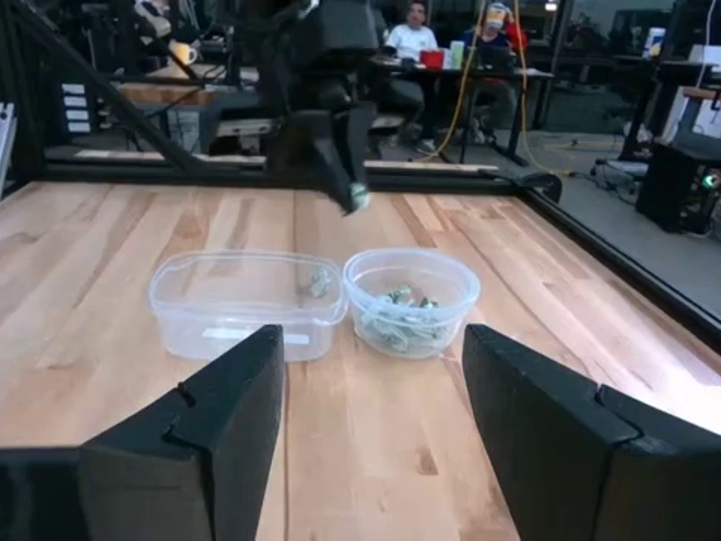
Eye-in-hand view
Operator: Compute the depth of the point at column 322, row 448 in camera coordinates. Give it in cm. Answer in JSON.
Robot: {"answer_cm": 28.9}
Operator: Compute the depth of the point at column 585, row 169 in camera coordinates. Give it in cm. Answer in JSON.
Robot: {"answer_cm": 372.3}
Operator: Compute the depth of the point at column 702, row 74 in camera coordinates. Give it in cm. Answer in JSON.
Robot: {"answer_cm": 318.9}
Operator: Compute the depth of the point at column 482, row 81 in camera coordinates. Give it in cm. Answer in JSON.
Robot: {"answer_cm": 354.3}
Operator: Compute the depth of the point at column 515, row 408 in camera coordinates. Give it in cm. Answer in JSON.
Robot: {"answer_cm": 8.5}
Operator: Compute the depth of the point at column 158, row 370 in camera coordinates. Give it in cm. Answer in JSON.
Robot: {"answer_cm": 33.6}
